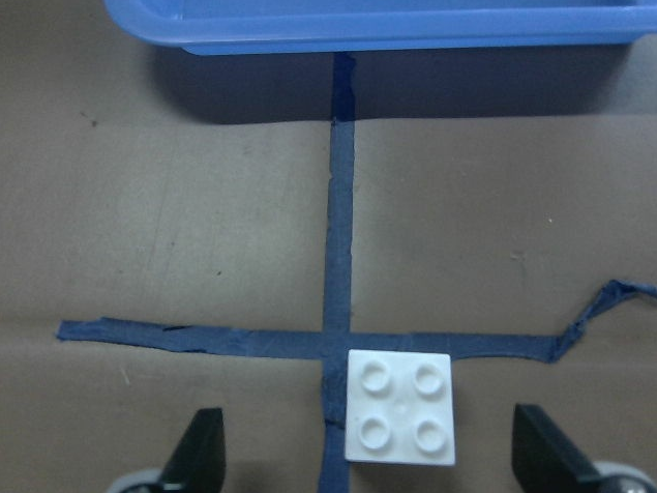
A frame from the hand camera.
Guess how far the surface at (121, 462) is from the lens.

~161 mm.

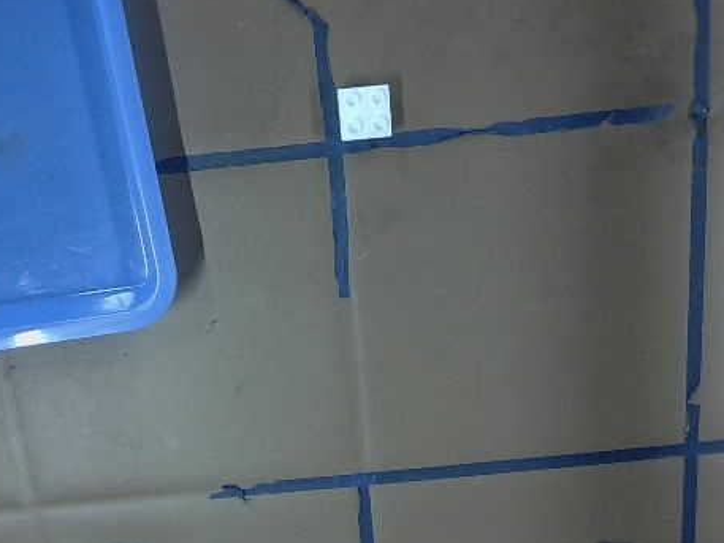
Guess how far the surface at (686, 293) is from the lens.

~517 mm.

